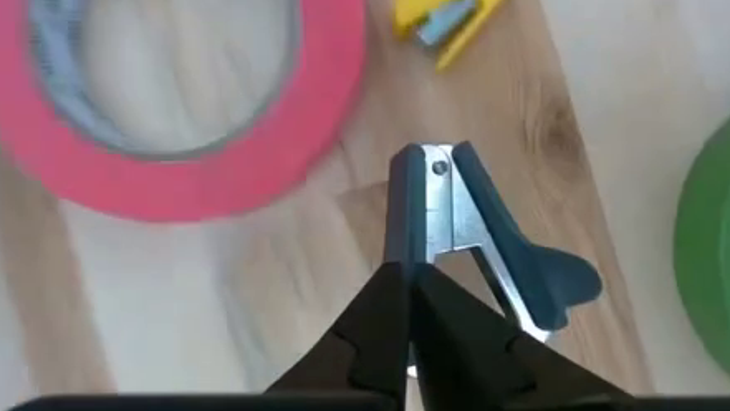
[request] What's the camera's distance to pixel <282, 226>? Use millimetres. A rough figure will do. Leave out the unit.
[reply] 180
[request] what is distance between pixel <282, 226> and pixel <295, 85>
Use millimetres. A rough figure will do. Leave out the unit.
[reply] 49
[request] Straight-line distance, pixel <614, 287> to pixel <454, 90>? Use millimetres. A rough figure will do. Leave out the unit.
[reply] 84
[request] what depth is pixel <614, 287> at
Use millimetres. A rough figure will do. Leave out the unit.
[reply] 177
